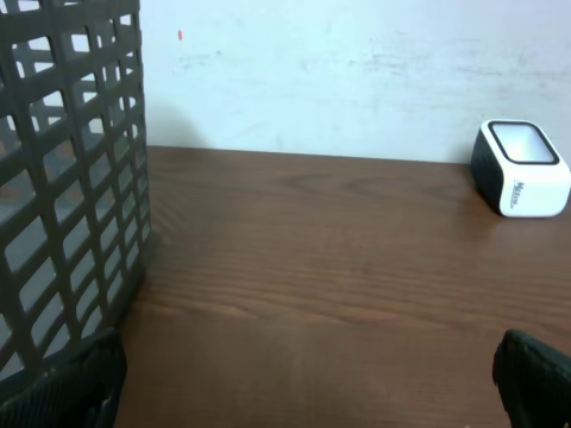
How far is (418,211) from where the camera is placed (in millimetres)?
464

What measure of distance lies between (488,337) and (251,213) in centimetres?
26.9

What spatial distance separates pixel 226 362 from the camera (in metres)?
0.278

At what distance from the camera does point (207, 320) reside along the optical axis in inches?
12.24

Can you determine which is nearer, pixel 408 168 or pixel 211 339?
pixel 211 339

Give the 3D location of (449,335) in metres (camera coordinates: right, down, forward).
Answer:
(0.131, 0.098, 0.302)

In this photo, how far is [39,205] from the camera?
18.2cm

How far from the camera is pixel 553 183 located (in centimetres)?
43.1

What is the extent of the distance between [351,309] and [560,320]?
182 millimetres

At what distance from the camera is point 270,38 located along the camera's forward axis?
518mm

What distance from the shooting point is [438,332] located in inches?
12.01

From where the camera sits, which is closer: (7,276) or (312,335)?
(7,276)

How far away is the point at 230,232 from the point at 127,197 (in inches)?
5.20

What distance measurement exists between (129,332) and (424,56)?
484 millimetres

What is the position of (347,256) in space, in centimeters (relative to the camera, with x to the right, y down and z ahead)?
(6.3, 4.2, 38.7)

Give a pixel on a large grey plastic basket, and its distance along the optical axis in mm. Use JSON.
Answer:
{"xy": [31, 178], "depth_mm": 176}

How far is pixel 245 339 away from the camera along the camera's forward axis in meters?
0.296

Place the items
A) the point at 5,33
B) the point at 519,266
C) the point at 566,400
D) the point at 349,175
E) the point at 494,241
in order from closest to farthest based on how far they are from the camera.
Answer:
the point at 566,400
the point at 5,33
the point at 519,266
the point at 494,241
the point at 349,175
